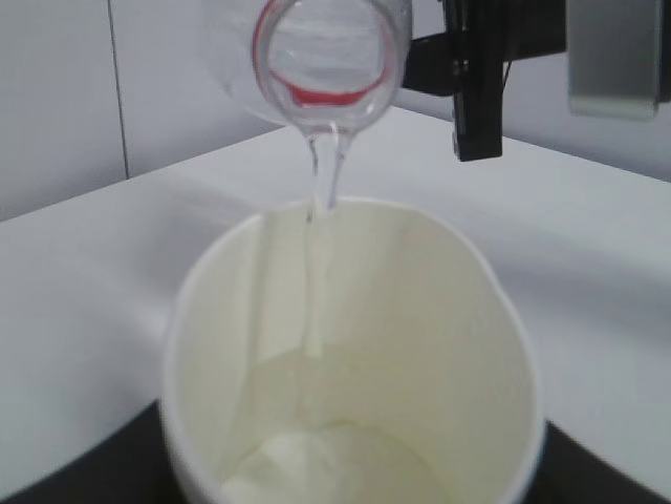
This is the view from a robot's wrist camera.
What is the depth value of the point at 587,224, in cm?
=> About 43.6 centimeters
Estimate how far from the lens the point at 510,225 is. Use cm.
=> About 41.7 centimeters
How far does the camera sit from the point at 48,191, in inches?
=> About 14.7 inches
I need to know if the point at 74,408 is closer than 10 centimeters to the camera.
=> No
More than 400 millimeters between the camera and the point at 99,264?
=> No
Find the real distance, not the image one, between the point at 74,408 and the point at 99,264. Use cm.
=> About 11.2 centimeters
